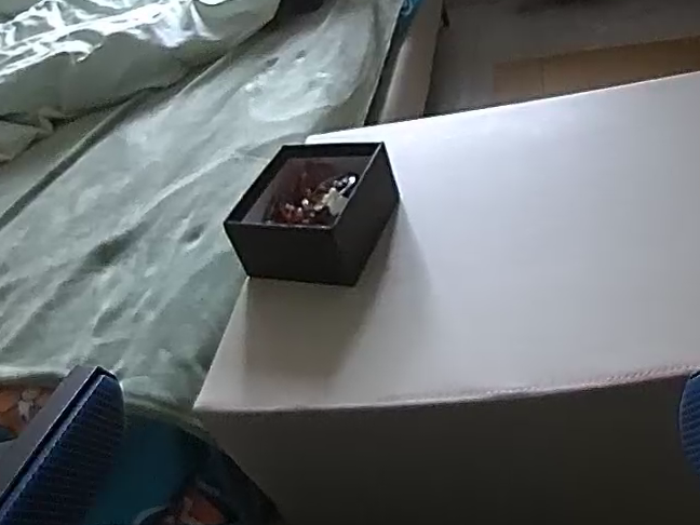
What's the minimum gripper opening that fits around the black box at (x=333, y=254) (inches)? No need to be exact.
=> It measures about 5in.
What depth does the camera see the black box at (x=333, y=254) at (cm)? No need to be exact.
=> About 50cm from the camera.
